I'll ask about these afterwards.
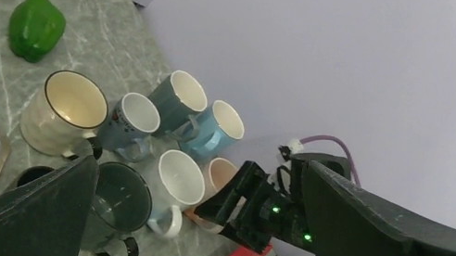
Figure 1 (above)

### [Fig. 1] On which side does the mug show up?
Left.

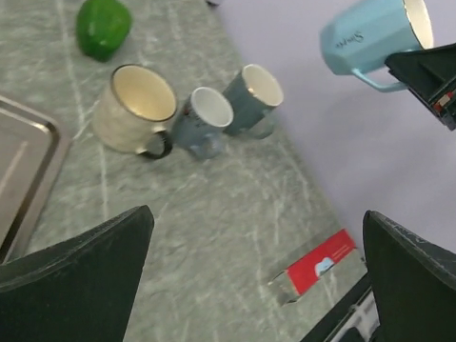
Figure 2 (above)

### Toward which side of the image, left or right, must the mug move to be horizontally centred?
Left.

